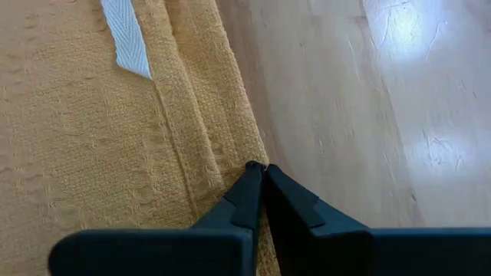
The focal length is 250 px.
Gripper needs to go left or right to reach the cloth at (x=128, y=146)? left
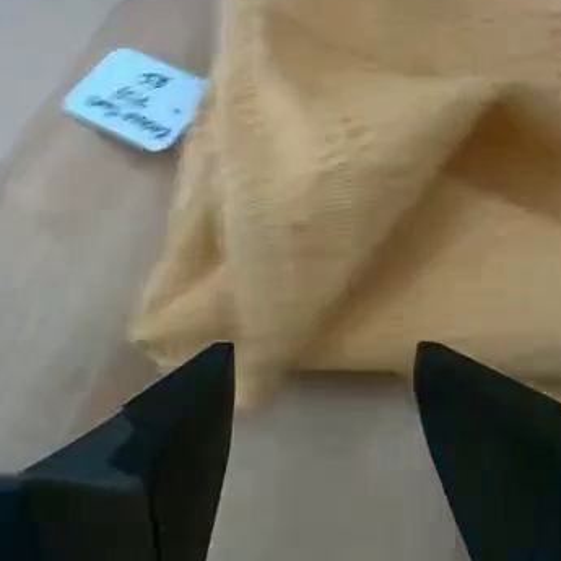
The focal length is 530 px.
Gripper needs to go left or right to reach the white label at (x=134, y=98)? left
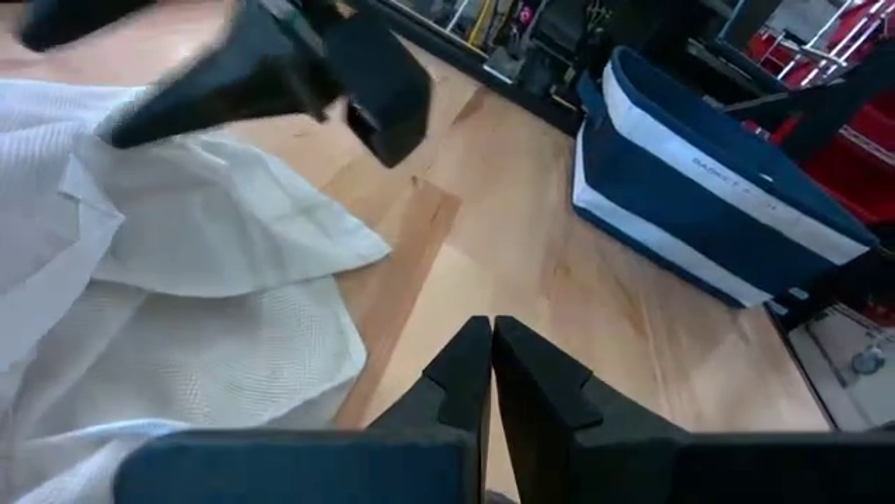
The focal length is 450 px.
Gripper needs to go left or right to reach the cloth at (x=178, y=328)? left
